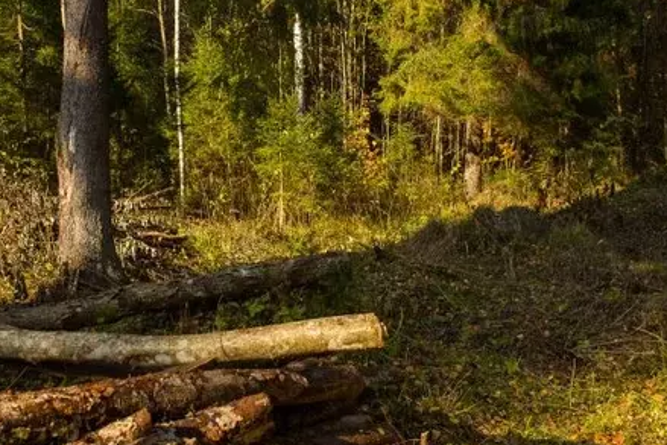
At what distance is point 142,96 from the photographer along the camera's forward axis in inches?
757

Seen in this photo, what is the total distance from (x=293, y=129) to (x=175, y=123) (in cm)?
370

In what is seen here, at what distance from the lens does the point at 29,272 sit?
981cm

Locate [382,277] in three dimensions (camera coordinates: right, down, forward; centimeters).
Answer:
(53, 62, 1033)

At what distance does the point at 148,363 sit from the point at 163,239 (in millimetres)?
5474

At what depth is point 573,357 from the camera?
8.70 metres

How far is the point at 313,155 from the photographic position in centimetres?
1680

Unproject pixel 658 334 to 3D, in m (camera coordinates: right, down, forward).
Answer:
(3.13, 1.10, 9.04)

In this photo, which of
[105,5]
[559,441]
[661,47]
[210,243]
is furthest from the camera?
[661,47]

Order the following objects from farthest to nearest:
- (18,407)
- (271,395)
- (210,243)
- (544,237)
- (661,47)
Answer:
(661,47) > (544,237) > (210,243) > (271,395) > (18,407)

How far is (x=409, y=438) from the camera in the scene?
6760mm

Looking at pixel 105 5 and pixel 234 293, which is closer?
pixel 234 293

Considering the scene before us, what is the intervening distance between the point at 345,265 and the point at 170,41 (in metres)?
18.5

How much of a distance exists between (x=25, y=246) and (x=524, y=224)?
7855 mm

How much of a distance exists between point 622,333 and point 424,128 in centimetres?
1943

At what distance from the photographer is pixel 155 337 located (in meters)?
5.94

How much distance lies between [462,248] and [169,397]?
8.30m

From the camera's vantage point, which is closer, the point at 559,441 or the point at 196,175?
the point at 559,441

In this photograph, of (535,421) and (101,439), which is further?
(535,421)

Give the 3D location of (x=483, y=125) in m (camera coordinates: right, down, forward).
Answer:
(2.97, -1.91, 18.73)

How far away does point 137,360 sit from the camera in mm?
5913

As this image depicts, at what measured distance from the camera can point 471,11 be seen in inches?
718

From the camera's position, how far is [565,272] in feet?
38.2
